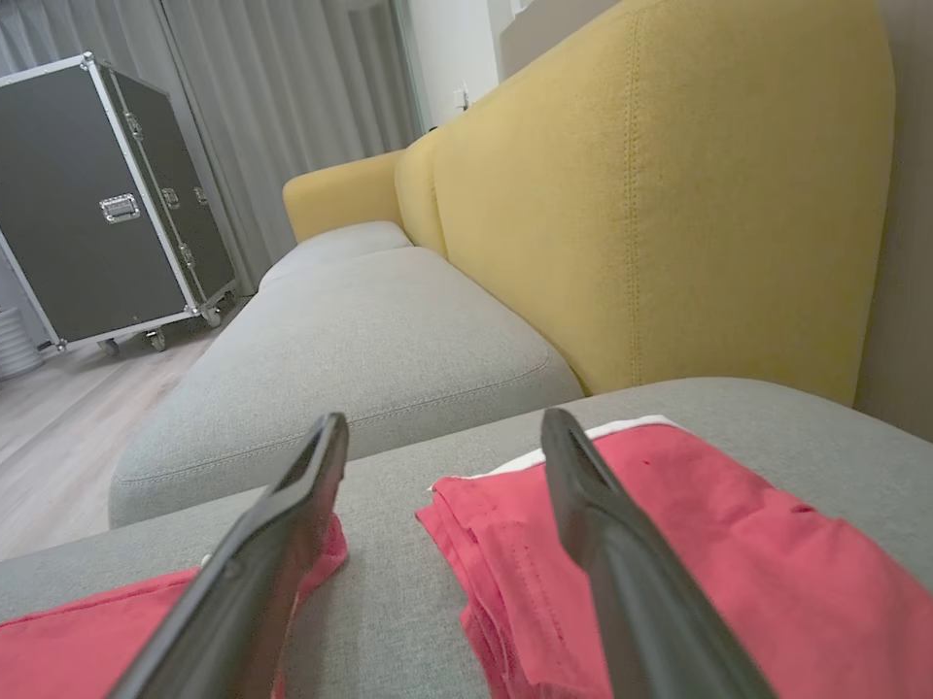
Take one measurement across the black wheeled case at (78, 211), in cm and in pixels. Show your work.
Real span ≈ 106.0 cm
Edges: (4, 245), (192, 160)
Span in the image = √((192 − 4)² + (245 − 160)²) = 206 px
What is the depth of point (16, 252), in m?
2.116
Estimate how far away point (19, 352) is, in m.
2.613
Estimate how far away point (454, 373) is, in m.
0.535
